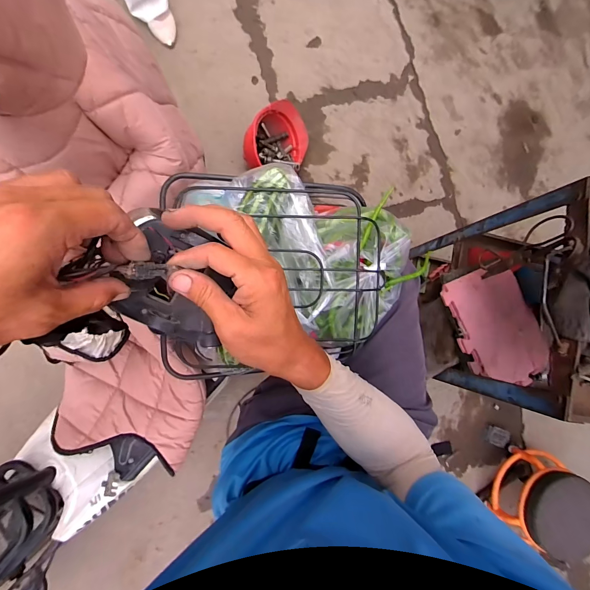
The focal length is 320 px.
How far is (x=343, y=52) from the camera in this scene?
1.286m

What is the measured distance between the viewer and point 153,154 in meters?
0.475

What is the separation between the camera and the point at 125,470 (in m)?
0.746

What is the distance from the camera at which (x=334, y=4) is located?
129.4 cm

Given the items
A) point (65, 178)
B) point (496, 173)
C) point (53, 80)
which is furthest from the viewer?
point (496, 173)

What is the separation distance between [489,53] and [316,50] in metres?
0.721

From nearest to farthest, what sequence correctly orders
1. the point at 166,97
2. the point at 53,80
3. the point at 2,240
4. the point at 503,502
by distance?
the point at 2,240, the point at 53,80, the point at 166,97, the point at 503,502

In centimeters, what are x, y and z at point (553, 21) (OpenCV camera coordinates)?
(109.5, -115.4, 133.3)

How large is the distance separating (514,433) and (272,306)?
4.595ft

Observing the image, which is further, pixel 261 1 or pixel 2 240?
pixel 261 1

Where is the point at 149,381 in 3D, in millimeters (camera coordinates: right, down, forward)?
(-352, 210, 771)

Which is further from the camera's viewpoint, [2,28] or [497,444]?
[497,444]

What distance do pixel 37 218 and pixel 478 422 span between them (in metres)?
1.418

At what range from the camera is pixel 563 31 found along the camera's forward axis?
4.360ft

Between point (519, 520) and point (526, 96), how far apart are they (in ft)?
5.391

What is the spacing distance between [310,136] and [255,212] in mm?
963

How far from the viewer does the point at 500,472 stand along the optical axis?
1134 mm

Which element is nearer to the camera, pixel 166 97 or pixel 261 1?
pixel 166 97

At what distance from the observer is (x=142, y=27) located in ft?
3.693

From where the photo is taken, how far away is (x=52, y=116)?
35.8cm

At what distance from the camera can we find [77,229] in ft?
0.603

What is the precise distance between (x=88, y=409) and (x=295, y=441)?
0.553 metres

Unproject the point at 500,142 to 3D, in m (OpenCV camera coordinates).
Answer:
(0.857, -0.634, 1.304)
